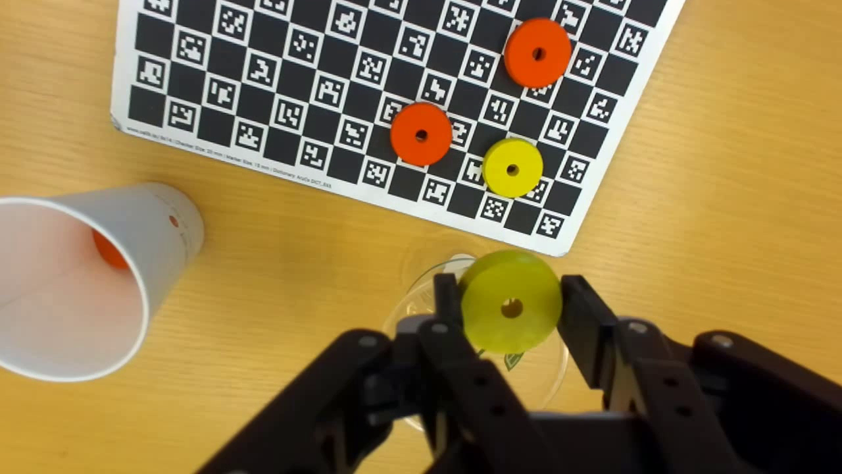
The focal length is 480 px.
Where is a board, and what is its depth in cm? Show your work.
Pixel: (263, 112)
Edge pixels: (118, 128), (625, 128)
Apparent span = 625 - 118 = 507 px
Actual span ~ 30.8 cm
Depth = focal length * actual span / apparent span = 480 * 30.8 / 507 = 29.2 cm
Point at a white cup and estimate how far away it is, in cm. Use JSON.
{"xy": [155, 220], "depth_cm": 25.3}
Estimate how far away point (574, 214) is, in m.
0.32
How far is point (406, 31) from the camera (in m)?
0.28
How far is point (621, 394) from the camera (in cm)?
11.1
